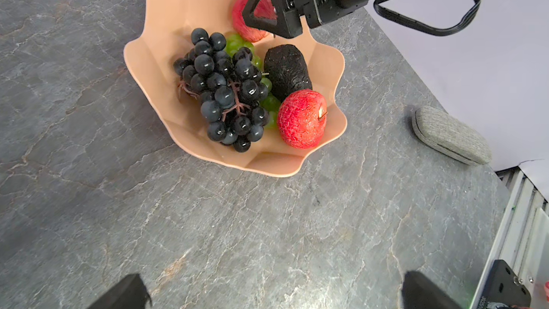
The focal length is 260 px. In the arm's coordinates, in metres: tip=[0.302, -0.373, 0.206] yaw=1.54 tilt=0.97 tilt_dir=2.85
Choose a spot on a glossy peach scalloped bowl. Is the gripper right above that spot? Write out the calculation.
Glossy peach scalloped bowl: at (180, 9)
Going straight down, the gripper lands at: (196, 284)
Offset right in the picture ≈ -0.056 m
Offset up in the picture ≈ 0.269 m
Picture right, in the arm's axes = (cos(yaw), sin(yaw)) = (cos(1.54), sin(1.54)) = (0.031, 1.000)
Picture up, in the arm's axes = (-sin(yaw), cos(yaw)) = (-1.000, 0.031)
Move = offset right * picture right + offset up * picture up = -0.056 * (0.031, 1.000) + 0.269 * (-1.000, 0.031) = (-0.271, -0.048) m
New position = tip + move = (0.302, -0.373) + (-0.271, -0.048) = (0.031, -0.421) m
Length of the move = sqrt((-0.271)^2 + (-0.048)^2) = 0.275 m
Lined up (within 0.02 m)? 0.275 >= 0.02, so no
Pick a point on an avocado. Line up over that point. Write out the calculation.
Avocado: at (285, 65)
Going straight down, the gripper lands at: (196, 284)
Offset right in the picture ≈ 0.068 m
Offset up in the picture ≈ 0.213 m
Picture right, in the arm's axes = (cos(yaw), sin(yaw)) = (cos(1.54), sin(1.54)) = (0.031, 1.000)
Picture up, in the arm's axes = (-sin(yaw), cos(yaw)) = (-1.000, 0.031)
Move = offset right * picture right + offset up * picture up = 0.068 * (0.031, 1.000) + 0.213 * (-1.000, 0.031) = (-0.211, 0.075) m
New position = tip + move = (0.302, -0.373) + (-0.211, 0.075) = (0.091, -0.298) m
Length of the move = sqrt((-0.211)^2 + 0.075^2) = 0.224 m
Lined up to begin with (within 0.02 m)? 0.224 >= 0.02, so no
